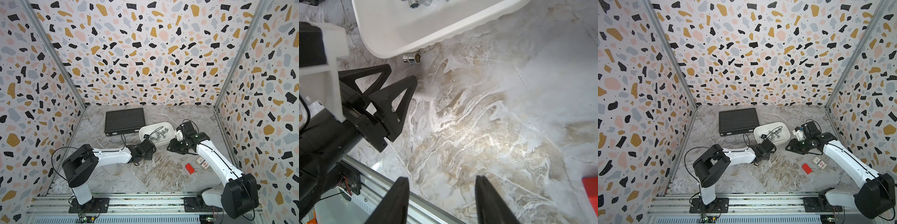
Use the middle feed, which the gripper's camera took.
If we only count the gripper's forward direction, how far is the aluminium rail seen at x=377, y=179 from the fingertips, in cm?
19.6
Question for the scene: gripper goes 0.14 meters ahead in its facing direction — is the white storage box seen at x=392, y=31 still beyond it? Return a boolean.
True
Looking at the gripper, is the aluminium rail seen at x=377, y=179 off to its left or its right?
left
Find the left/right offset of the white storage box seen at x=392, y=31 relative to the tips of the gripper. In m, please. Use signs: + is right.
-0.090
